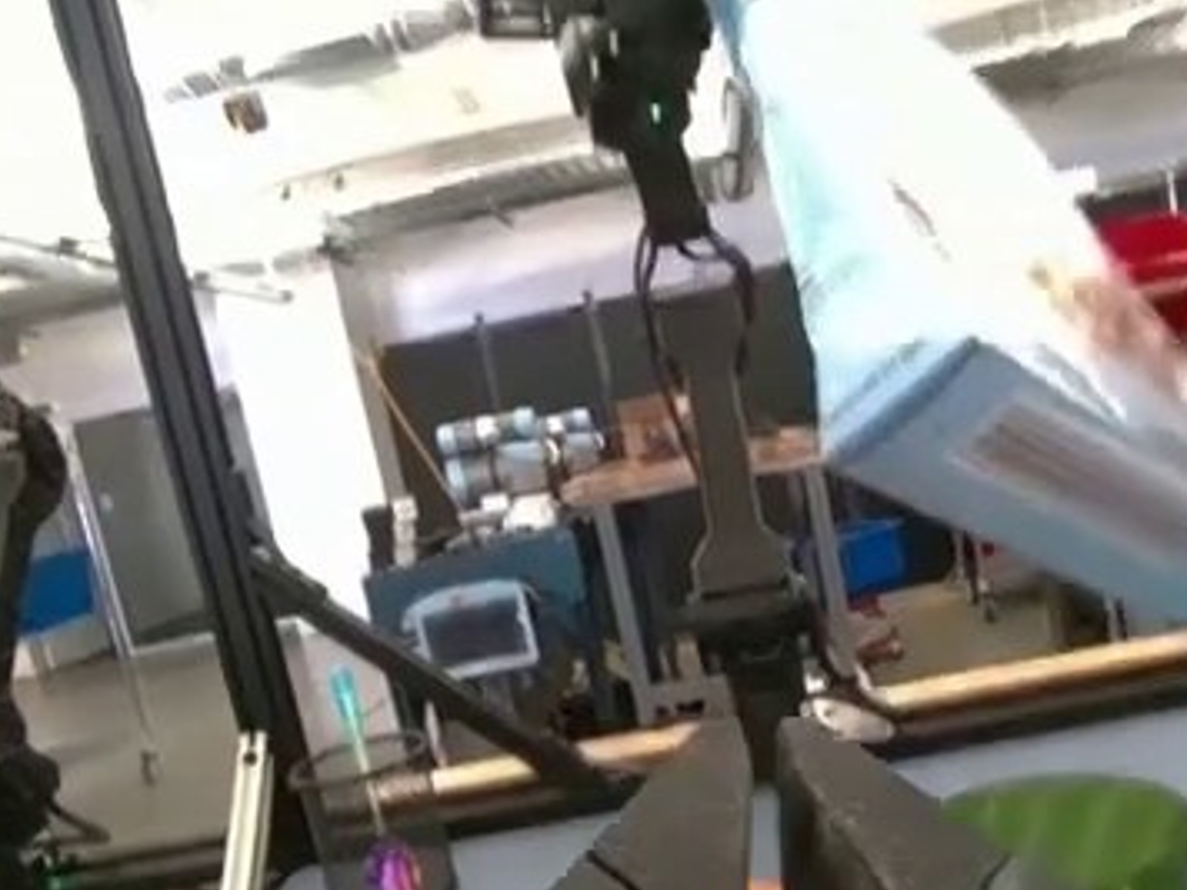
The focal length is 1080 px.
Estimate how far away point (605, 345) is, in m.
4.854
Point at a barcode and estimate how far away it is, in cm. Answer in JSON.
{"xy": [1041, 451], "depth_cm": 32.0}
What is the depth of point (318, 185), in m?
4.975
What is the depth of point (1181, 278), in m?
4.037
